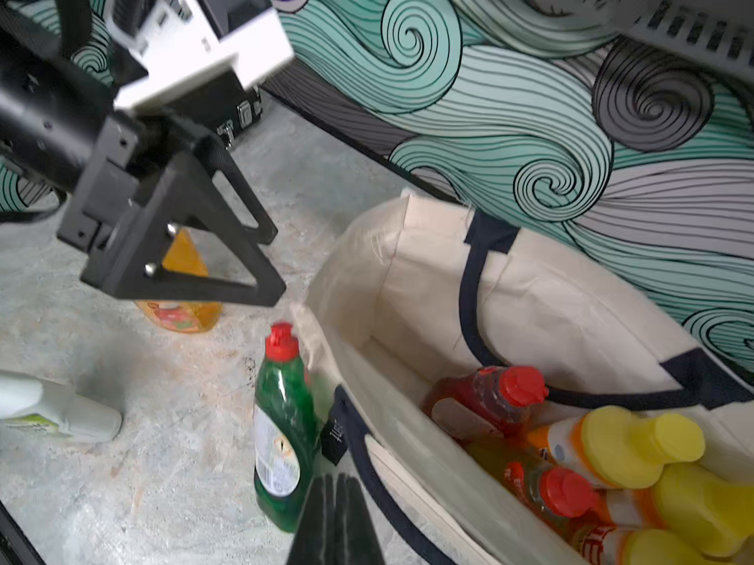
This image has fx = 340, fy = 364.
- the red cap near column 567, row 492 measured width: 3 cm
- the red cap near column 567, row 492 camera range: 24 cm
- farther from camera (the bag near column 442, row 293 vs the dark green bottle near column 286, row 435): The bag
